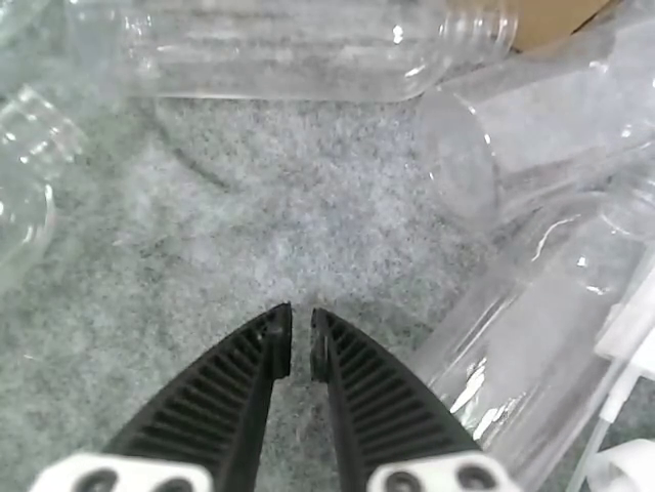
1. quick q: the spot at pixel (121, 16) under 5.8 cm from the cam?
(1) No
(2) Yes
1
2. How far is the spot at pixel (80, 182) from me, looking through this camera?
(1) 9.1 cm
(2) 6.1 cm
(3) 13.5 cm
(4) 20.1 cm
3
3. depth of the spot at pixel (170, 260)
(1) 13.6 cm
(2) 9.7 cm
1
